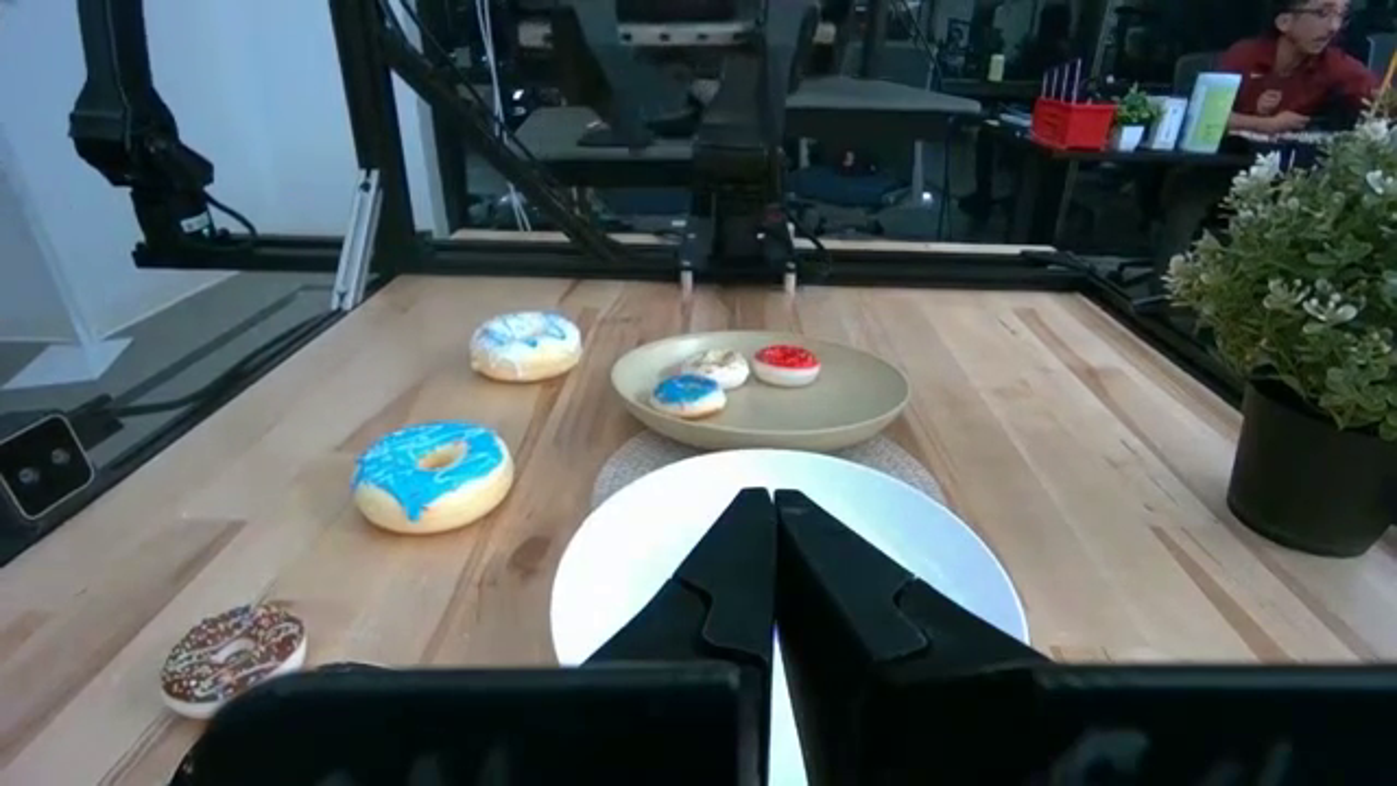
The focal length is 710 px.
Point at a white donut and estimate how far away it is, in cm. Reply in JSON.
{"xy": [527, 346], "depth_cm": 52.5}
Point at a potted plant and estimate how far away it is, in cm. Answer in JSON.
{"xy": [1288, 282], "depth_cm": 32.0}
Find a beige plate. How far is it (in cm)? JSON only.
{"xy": [826, 411], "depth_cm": 47.5}
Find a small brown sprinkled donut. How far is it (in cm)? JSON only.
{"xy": [245, 647], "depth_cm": 28.0}
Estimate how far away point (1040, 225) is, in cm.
277.9
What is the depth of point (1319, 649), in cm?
31.1
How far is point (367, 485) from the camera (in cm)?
36.2
